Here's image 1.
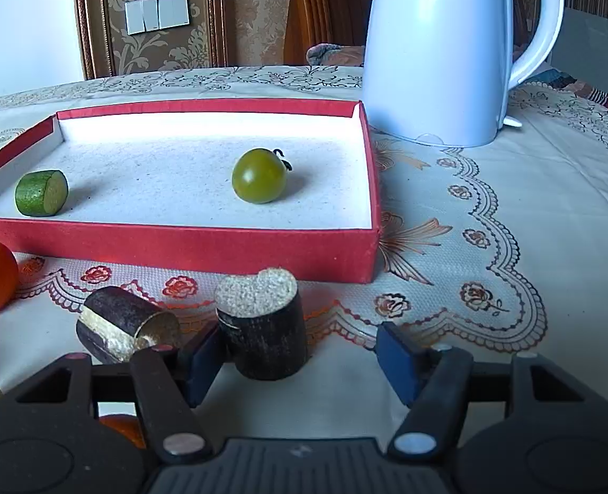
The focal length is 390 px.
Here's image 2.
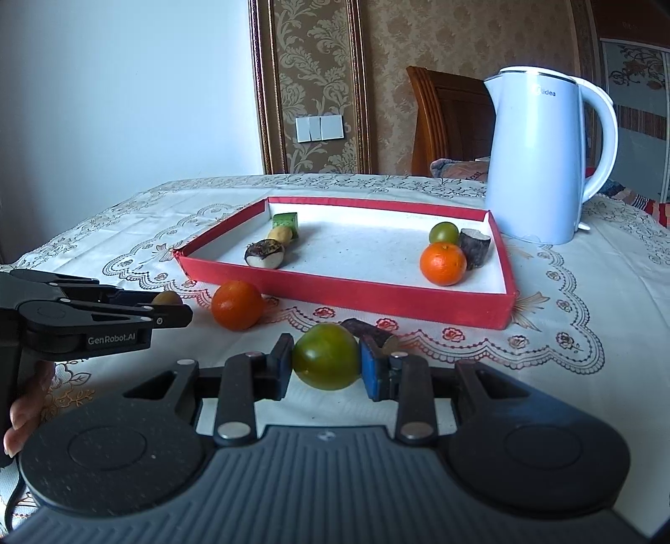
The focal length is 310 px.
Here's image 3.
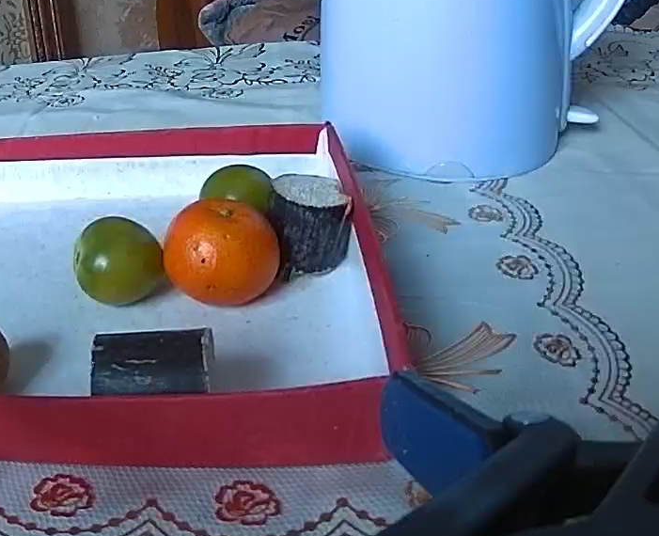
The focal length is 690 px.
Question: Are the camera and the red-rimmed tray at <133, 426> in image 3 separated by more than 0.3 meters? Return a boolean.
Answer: false

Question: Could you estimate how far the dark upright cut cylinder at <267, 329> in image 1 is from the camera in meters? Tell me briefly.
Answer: 0.125 meters, roughly.

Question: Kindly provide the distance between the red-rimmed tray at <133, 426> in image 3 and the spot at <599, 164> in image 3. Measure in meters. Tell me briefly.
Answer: About 0.313 meters apart.

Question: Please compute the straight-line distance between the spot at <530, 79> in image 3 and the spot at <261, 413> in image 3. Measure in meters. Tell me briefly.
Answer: approx 0.261 meters

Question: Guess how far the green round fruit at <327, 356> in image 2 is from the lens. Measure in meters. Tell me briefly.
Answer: 0.122 meters from the camera.

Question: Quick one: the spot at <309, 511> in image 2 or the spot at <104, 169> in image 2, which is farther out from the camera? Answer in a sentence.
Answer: That would be the spot at <104, 169> in image 2.

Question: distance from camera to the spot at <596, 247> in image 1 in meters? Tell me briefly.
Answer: Somewhere near 0.216 meters.

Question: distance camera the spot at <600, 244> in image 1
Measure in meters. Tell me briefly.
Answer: Close to 0.217 meters.

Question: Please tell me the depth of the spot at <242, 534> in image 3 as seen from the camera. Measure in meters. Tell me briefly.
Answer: 0.176 meters.

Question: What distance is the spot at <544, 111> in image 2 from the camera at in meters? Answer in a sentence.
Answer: It's roughly 0.280 meters from the lens.

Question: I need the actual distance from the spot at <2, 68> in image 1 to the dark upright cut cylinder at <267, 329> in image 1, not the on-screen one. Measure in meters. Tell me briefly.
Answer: approx 1.085 meters

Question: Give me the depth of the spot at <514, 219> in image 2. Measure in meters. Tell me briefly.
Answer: Depth: 0.356 meters.

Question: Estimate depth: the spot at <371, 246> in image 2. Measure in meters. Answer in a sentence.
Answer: The depth is 0.353 meters.

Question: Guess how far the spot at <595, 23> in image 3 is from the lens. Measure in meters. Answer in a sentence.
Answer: It's 0.378 meters away.

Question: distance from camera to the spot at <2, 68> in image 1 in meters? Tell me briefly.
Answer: Close to 0.720 meters.

